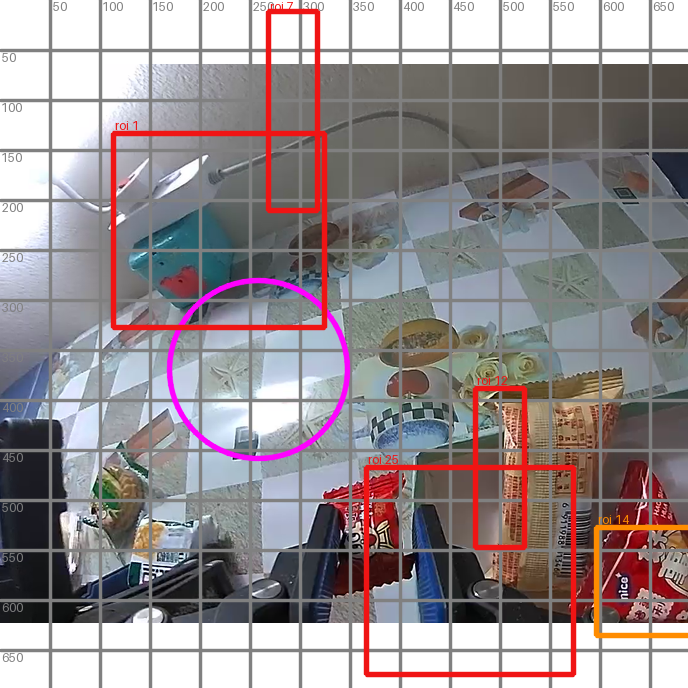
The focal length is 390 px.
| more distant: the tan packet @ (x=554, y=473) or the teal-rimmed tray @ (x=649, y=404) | the teal-rimmed tray |
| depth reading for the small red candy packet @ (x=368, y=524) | 10.3 centimetres |
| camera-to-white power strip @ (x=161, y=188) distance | 30.3 centimetres |
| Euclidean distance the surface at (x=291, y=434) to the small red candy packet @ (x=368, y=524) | 14.9 centimetres |
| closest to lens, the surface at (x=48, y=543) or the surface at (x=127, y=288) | the surface at (x=48, y=543) |
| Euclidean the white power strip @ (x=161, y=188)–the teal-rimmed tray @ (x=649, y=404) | 38.9 centimetres |
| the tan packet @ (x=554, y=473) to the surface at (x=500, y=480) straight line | 5.6 centimetres |
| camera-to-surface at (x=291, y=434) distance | 24.7 centimetres |
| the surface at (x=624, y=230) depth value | 25.5 centimetres |
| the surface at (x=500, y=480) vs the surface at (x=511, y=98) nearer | the surface at (x=500, y=480) |
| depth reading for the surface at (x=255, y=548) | 20.7 centimetres |
